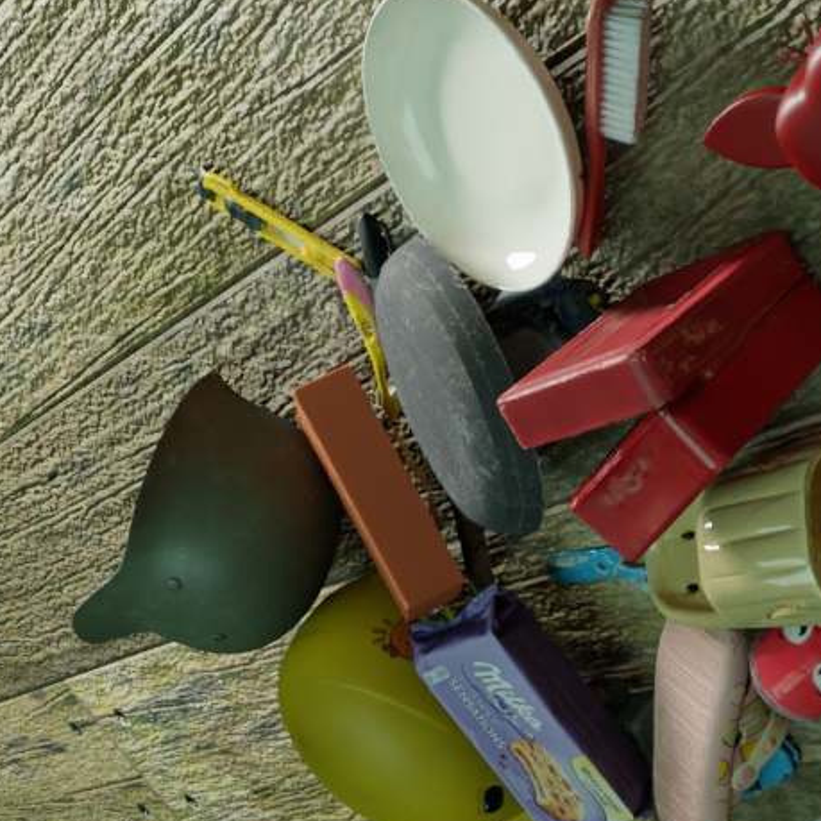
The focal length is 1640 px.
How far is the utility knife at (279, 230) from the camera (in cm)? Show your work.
Opposite edges: (201, 170), (357, 265)
True size across the view ≈ 12.6 cm
Size in pixels = √((357 − 201)² + (265 − 170)²) = 183 px
Distance from the camera = focal length × true size / size in pixels = 1640 × 12.6 / 183 = 112.9 cm
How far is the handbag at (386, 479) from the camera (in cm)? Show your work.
Opposite edges: (316, 377), (440, 609)
True size across the view ≈ 18.9 cm
Size in pixels = √((440 − 316)² + (609 − 377)²) = 263 px
Distance from the camera = focal length × true size / size in pixels = 1640 × 18.9 / 263 = 117.9 cm
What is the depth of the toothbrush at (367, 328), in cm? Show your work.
Opposite edges: (342, 255), (399, 416)
True size across the view ≈ 11.9 cm
Size in pixels = √((399 − 342)² + (416 − 255)²) = 171 px
Distance from the camera = focal length × true size / size in pixels = 1640 × 11.9 / 171 = 114.1 cm
